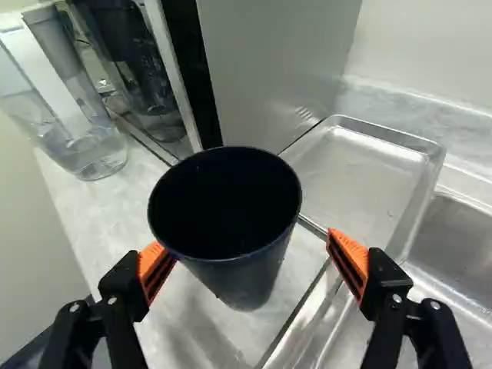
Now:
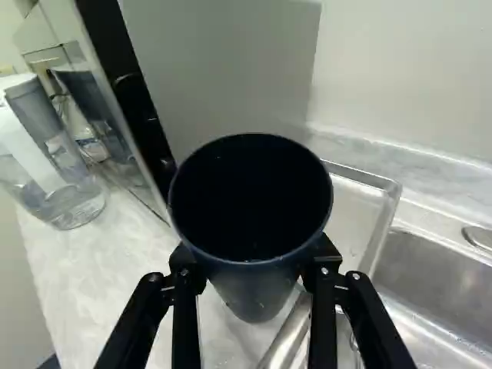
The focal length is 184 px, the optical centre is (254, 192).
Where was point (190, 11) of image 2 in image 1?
out of view
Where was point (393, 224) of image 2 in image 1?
[435, 189]
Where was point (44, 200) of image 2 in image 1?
[66, 148]
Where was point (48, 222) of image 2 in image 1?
[71, 171]
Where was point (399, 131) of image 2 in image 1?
[451, 86]
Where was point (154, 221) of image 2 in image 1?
hidden
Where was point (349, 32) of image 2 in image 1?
out of view
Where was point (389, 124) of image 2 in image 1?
[441, 77]
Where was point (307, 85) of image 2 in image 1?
[353, 25]
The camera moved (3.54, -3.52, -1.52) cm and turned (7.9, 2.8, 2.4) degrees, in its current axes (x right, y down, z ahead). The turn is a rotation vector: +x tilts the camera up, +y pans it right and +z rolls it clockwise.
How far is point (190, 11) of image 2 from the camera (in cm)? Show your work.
Same point in image 1: out of view, so can't triangulate
Depth by eye ≈ 15.3 cm
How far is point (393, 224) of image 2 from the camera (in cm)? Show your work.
Same point in image 1: (435, 189)
Lens distortion: small
With the camera's turn undone = (435, 189) rotated by (-7.9, -2.8, -2.4) degrees = (419, 207)
Parallax in x = 419 - 393 = 26 px
Pixels from centre = 419 - 254 = 165 px
Depth = (focal length · move right - pixels from centre · move ahead) / parallax = (184 · 3.54 - 165 · (-1.52)) / 26 = (651.36 - (-250.8)) / 26 = 902.16 / 26 = 34.7 cm
